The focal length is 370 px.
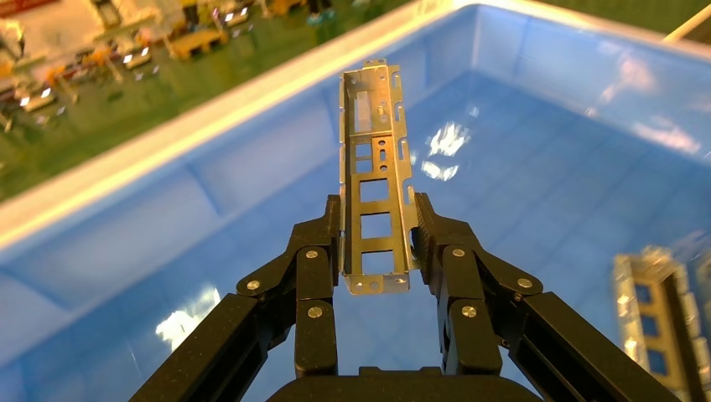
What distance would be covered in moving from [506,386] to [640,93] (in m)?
0.339

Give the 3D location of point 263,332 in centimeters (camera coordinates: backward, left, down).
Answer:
(-10.4, 2.7, 3.7)

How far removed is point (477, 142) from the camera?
333 millimetres

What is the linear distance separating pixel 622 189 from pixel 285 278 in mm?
287

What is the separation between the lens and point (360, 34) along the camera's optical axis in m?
0.484

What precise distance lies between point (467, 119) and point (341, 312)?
8.88 inches

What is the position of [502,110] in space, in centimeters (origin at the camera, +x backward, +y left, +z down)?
(-35.9, -14.4, -9.4)

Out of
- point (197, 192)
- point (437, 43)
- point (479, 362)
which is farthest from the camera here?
point (437, 43)

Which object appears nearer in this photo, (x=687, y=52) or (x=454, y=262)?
(x=454, y=262)

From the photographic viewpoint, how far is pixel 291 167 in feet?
1.047

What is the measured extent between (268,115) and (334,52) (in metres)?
0.223

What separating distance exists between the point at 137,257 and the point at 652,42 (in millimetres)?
431

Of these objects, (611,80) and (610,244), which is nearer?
(610,244)

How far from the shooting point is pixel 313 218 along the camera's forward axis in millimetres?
298

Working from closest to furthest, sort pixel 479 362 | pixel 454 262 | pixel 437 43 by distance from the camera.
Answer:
1. pixel 479 362
2. pixel 454 262
3. pixel 437 43

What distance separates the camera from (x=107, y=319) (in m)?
0.259

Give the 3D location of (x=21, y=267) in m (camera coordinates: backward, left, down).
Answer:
(-0.224, 0.208, 0.039)

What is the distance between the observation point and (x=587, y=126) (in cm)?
33.2

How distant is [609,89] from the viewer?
31.8cm

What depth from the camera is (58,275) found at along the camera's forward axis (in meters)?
0.240

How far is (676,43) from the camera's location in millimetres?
282

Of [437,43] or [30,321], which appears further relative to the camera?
[437,43]

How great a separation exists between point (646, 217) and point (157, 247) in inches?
14.35
